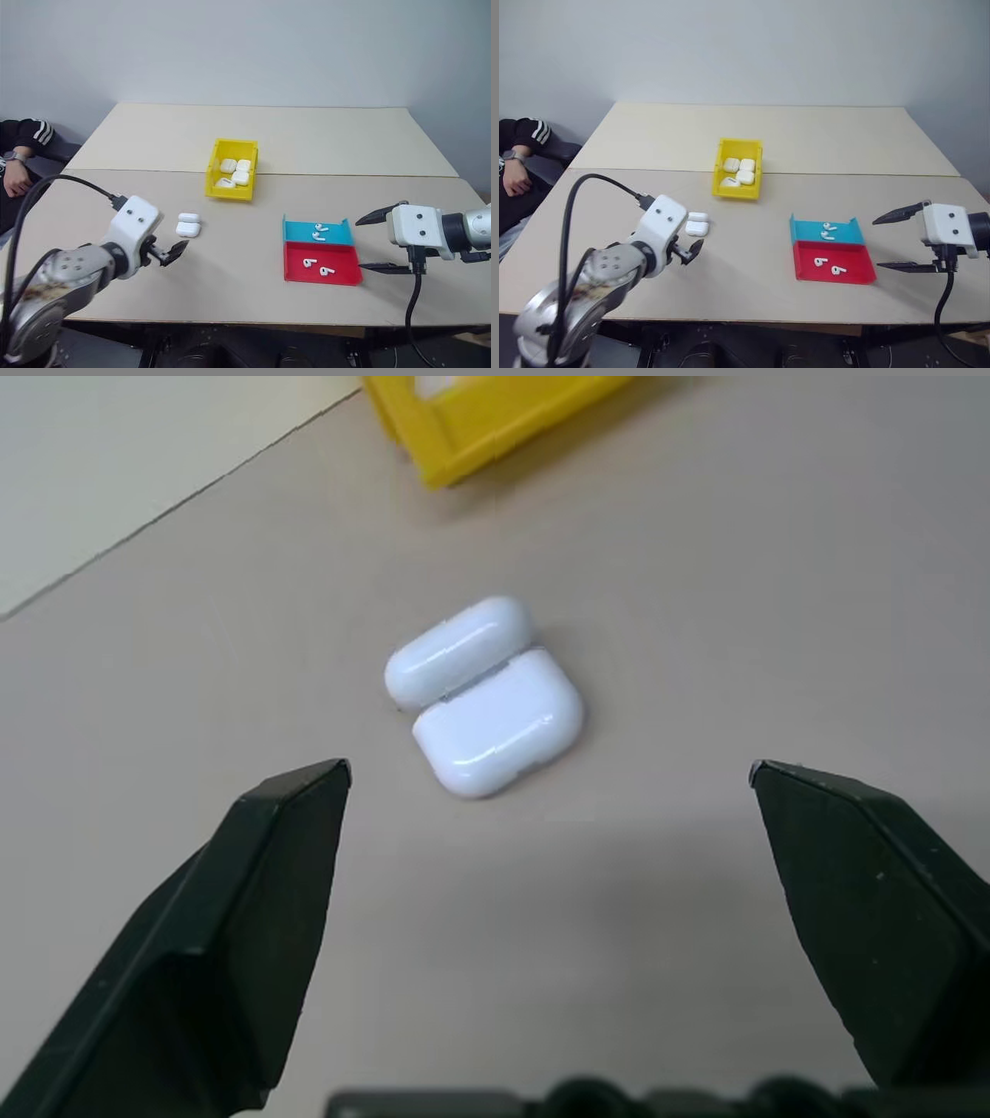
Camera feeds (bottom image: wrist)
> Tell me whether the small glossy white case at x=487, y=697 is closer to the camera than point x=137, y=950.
no
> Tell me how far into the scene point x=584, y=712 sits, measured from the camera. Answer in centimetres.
roughly 17.6 cm
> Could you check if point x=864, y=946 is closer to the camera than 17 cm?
yes
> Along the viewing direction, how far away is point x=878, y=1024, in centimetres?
roughly 7.1 cm
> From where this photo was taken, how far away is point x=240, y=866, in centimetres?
roughly 6.5 cm
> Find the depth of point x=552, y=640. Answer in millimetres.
roughly 199 mm
